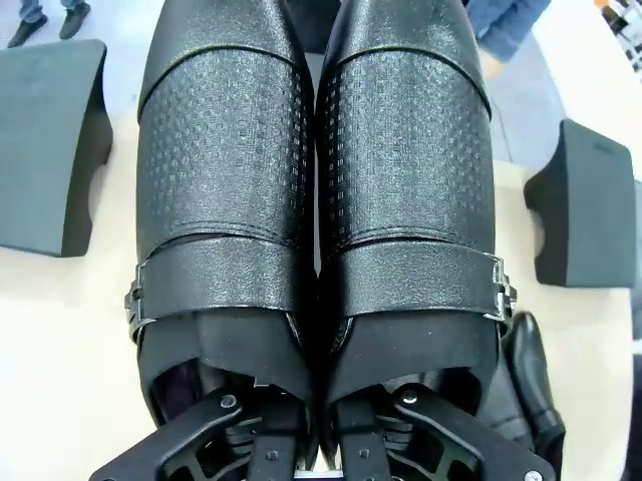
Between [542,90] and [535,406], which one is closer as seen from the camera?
[535,406]

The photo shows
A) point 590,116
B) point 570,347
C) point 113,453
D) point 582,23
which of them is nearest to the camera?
point 113,453

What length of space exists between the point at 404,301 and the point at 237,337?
48 mm

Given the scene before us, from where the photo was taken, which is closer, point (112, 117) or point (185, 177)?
point (185, 177)

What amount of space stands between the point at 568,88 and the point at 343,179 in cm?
87.2

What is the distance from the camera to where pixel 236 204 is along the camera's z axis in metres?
0.11

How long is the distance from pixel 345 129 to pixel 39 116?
0.38 metres

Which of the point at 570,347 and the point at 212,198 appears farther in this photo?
the point at 570,347

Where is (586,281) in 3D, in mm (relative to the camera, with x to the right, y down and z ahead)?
(390, 51, 432)

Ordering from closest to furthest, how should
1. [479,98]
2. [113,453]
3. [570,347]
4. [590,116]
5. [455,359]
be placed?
[455,359] < [479,98] < [113,453] < [570,347] < [590,116]

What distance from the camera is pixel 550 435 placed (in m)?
0.32

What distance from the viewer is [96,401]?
1.078 feet

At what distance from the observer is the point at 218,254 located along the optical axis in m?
0.10

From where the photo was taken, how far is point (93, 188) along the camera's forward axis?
39.1 cm

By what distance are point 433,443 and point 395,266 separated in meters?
0.05

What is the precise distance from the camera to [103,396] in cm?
33.2

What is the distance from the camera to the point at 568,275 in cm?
42.5

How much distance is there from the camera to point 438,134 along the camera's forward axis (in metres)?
0.11

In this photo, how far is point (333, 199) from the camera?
122 millimetres

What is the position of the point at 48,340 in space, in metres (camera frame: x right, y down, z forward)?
(-0.319, 0.110, 0.332)

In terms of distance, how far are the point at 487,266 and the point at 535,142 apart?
2.08 m

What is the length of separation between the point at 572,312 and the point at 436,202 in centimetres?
54.0

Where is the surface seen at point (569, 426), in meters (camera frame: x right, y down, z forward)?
(0.396, 0.287, 0.431)
